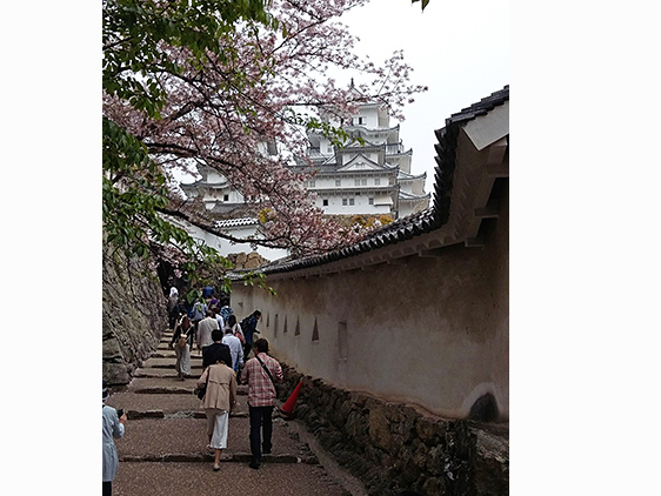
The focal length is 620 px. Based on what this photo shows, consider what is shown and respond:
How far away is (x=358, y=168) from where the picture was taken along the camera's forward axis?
36.1 meters

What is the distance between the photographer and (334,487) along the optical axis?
750cm

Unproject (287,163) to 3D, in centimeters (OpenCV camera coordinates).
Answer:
(-72, -142, 1041)

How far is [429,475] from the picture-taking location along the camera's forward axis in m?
5.87

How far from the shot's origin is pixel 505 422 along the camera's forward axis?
4883mm

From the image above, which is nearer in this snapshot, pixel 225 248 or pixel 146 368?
pixel 146 368

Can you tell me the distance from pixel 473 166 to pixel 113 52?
3161mm

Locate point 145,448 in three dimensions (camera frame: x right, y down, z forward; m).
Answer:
(-2.58, 2.79, 8.65)

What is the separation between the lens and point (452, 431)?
5513mm

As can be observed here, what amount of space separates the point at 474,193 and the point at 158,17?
281cm

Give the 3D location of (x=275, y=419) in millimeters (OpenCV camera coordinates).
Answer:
(-1026, 3201, 11701)

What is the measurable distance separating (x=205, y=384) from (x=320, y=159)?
2802 centimetres

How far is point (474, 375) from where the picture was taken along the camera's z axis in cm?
547

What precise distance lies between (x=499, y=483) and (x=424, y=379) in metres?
2.20

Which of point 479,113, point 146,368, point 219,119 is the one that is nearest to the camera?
point 479,113

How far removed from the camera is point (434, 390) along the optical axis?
249 inches

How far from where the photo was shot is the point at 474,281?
5561mm

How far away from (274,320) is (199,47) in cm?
1212

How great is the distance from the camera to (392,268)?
7777 mm

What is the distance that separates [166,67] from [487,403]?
4.03 meters

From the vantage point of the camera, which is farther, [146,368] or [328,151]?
[328,151]

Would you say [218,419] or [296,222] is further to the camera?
[296,222]

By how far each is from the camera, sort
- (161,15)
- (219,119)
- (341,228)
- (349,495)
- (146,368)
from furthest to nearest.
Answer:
(146,368) → (341,228) → (219,119) → (349,495) → (161,15)
